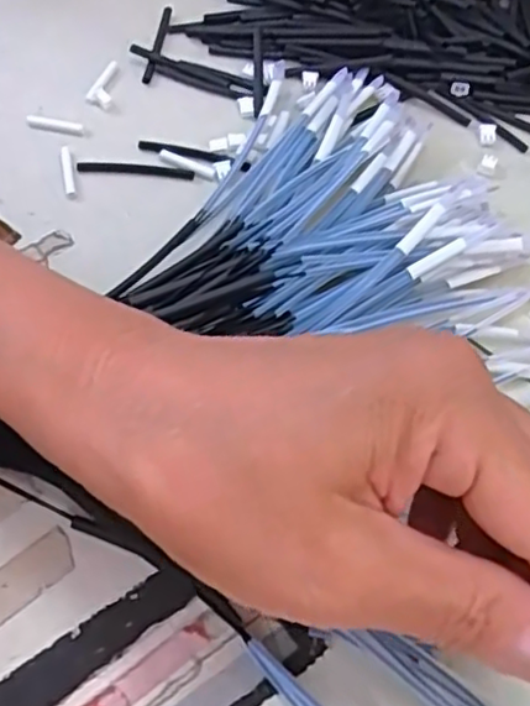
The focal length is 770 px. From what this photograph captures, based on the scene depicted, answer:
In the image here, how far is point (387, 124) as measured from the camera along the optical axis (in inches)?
12.31

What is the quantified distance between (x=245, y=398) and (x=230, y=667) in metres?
0.108

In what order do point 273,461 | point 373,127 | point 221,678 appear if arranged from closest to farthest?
point 273,461
point 221,678
point 373,127

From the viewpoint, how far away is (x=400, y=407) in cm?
15.6

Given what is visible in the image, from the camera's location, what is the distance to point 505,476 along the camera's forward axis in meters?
0.162

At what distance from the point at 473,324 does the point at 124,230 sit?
5.42 inches

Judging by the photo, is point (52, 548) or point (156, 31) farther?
point (156, 31)

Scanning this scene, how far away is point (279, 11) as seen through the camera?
0.349m

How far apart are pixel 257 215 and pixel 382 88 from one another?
9.7cm

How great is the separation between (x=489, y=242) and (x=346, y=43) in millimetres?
126

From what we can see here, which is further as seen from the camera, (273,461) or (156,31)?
(156,31)

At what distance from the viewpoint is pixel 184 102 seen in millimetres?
334

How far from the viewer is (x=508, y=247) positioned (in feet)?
0.936

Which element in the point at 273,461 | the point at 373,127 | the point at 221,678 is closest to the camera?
the point at 273,461

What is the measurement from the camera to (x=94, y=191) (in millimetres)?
314

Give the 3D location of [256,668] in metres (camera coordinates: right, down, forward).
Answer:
(-0.003, 0.090, 0.235)

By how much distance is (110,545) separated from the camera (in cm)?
24.7

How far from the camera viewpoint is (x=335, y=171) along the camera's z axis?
0.300m

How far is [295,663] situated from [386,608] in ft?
0.288

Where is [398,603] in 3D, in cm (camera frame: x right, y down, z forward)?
(2.6, 4.9, 15.9)

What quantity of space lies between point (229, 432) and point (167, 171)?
7.25 inches

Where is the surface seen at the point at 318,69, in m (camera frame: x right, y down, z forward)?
(0.024, -0.130, 0.341)

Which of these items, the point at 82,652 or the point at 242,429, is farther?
the point at 82,652
